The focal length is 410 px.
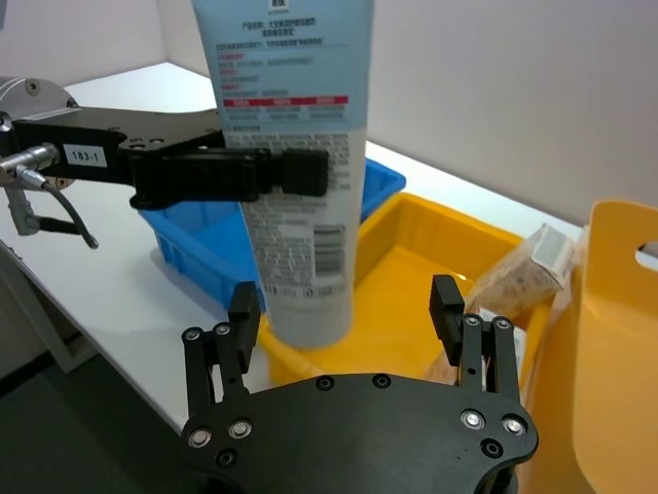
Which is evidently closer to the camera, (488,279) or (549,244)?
(549,244)

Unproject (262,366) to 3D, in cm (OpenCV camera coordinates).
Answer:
(-5.7, 10.3, 34.3)

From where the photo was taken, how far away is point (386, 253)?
43.8 centimetres

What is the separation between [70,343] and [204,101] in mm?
656

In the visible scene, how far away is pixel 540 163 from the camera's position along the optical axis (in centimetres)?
49.4

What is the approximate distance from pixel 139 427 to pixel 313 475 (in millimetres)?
965

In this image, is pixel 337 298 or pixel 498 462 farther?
pixel 337 298

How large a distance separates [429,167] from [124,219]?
41.5 centimetres

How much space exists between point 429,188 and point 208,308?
33.0cm

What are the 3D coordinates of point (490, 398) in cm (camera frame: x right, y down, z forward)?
(4.6, 4.4, 11.4)

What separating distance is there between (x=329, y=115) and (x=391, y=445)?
0.112 m

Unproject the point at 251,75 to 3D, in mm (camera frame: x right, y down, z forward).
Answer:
(-29, -61, 146)

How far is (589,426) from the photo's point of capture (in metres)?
0.310

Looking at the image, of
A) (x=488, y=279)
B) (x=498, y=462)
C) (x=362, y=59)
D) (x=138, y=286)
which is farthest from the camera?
(x=138, y=286)

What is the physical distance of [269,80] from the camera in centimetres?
14.6

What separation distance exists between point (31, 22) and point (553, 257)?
881mm

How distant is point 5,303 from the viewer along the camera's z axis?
0.818 meters

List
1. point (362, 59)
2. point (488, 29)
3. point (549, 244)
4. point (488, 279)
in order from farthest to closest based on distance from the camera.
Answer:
point (488, 29) > point (488, 279) > point (549, 244) > point (362, 59)

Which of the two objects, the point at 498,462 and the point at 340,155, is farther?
the point at 340,155

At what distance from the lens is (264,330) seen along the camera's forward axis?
0.288m

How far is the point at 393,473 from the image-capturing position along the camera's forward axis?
0.096 m

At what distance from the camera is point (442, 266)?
43.1cm

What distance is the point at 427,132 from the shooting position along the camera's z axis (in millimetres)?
575
